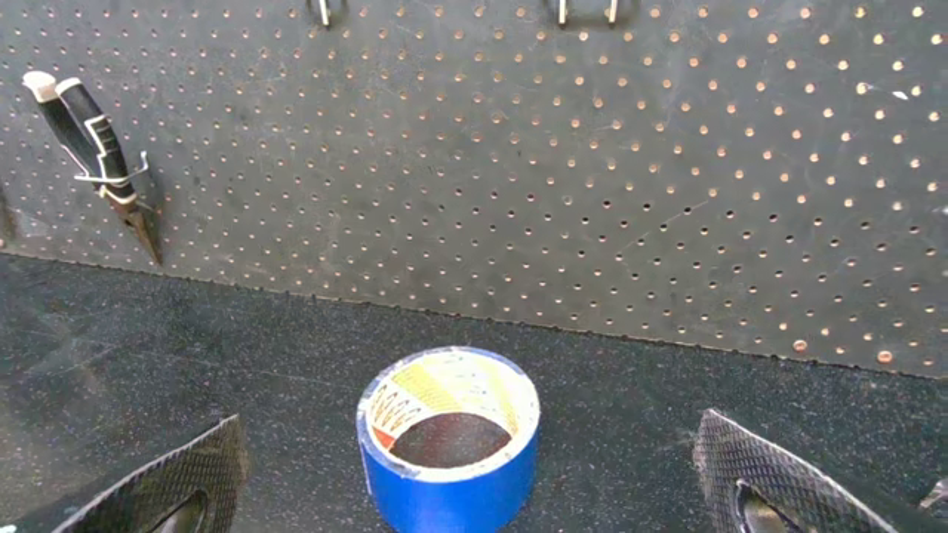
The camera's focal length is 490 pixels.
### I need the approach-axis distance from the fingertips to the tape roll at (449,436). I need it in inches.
around 5.3 inches

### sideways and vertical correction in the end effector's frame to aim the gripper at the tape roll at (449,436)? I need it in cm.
1.6 centimetres left, then 15.0 centimetres down

